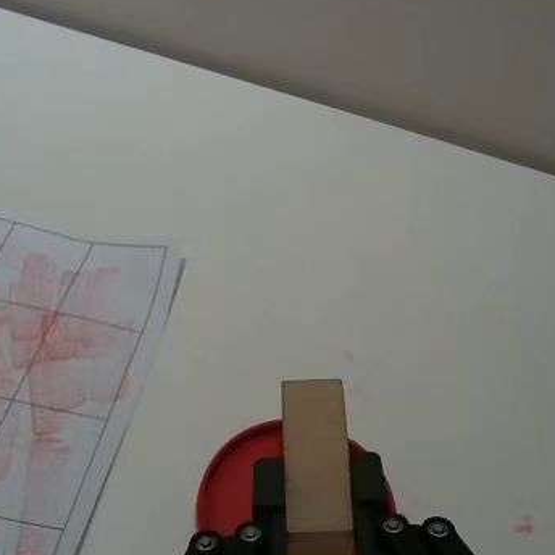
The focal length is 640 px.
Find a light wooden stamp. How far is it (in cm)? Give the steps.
Pixel: (317, 465)
Endpoints: (284, 474), (349, 472)
Apparent span = sqrt((349 - 284)**2 + (474 - 472)**2) = 65 px
True span ~ 1.7 cm
Depth = focal length * true span / apparent span = 640 * 1.7 / 65 = 16.7 cm
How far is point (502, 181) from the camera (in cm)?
32.7
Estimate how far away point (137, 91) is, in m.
0.325
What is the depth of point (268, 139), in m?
0.319
